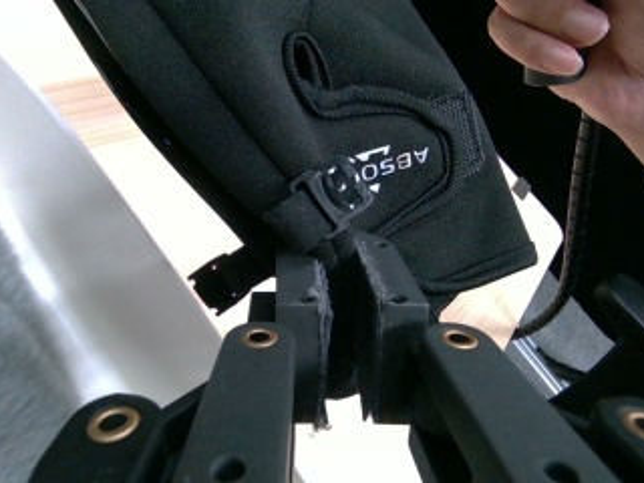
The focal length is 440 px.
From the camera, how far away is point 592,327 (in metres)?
1.41

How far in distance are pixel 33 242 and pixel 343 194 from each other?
19.3 cm

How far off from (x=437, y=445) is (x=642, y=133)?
20.2 centimetres

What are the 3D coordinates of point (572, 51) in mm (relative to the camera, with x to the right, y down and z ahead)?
(100, -76, 181)

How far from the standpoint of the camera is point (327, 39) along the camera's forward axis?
0.352ft

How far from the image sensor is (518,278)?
18.77 inches

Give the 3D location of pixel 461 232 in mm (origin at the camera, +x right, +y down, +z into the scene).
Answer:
(43, -3, 140)

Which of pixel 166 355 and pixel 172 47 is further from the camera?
pixel 166 355

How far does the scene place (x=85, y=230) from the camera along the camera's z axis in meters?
0.20

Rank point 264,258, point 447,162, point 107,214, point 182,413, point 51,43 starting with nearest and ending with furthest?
point 182,413 < point 264,258 < point 447,162 < point 107,214 < point 51,43

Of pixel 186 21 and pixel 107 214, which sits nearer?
pixel 186 21

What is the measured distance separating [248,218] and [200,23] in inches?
1.67

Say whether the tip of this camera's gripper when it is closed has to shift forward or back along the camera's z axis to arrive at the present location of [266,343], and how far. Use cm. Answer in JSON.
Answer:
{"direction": "back", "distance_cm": 4.5}

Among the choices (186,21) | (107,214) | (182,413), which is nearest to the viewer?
(182,413)

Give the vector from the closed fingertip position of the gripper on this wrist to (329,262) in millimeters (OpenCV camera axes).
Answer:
(-1, -3, -17)

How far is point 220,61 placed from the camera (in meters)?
0.09

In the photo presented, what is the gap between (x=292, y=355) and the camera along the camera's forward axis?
67 millimetres

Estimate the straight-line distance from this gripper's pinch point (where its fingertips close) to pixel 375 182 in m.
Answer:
0.03

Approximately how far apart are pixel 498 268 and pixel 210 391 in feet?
0.39

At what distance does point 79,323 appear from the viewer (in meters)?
0.21

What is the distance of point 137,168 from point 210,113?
0.767ft

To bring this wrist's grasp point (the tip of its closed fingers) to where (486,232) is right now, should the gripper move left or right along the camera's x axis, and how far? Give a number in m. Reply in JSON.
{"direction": "right", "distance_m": 0.050}

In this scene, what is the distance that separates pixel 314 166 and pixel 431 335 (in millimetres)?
44

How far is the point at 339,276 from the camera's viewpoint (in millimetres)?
98

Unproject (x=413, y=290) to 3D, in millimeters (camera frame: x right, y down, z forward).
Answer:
(17, 9, 82)

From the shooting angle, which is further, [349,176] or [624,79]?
[624,79]

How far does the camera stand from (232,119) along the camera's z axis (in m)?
0.09
